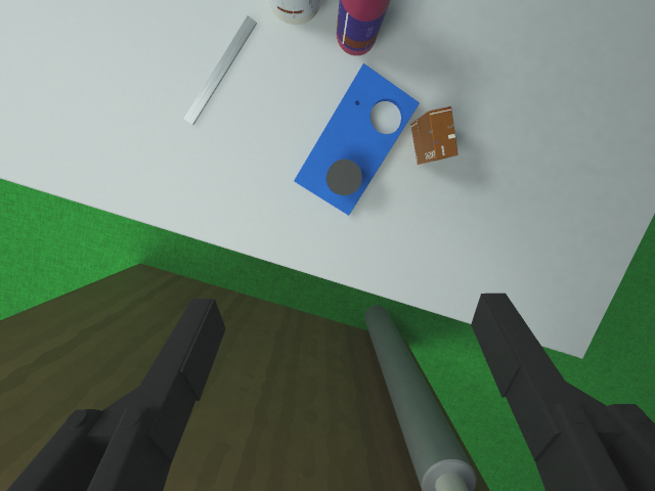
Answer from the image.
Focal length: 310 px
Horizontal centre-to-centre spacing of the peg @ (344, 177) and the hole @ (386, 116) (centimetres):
9.7
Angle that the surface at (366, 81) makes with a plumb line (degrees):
90
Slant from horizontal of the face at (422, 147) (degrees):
90
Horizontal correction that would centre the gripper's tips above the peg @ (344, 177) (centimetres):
6.5
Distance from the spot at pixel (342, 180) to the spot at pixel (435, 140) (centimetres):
11.5
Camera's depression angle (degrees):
80
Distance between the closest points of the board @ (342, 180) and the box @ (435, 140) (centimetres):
0.6
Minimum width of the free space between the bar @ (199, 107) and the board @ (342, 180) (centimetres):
13.7
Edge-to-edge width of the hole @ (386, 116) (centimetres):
4.3
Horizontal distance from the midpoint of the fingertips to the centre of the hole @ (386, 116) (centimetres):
16.0
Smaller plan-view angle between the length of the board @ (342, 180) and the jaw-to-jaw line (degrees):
56
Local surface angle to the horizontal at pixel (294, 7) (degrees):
90
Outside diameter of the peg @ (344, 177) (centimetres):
4.3
